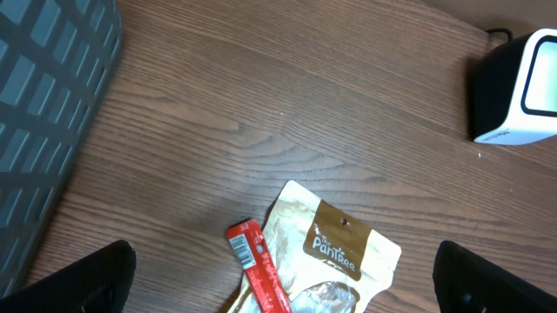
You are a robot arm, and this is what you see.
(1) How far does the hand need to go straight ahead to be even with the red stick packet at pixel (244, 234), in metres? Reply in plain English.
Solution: Along the tool axis, the red stick packet at pixel (244, 234) sits beyond the tool tip by 0.149 metres.
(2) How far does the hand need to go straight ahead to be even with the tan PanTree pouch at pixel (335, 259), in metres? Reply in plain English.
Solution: Along the tool axis, the tan PanTree pouch at pixel (335, 259) sits beyond the tool tip by 0.141 metres.
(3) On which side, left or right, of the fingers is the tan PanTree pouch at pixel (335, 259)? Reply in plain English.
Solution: In the photo, the tan PanTree pouch at pixel (335, 259) is found to the right of the gripper.
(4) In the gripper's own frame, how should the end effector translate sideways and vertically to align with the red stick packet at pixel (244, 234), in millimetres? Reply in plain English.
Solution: The in-plane displacement from the gripper axis to the red stick packet at pixel (244, 234) amounts to 35 millimetres to the left and 121 millimetres down.
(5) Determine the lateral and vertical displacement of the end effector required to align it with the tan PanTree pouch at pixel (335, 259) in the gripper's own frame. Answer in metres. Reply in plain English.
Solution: The alignment correction needed for the tan PanTree pouch at pixel (335, 259) in the gripper's own frame is 0.057 metres to the right and 0.147 metres down.
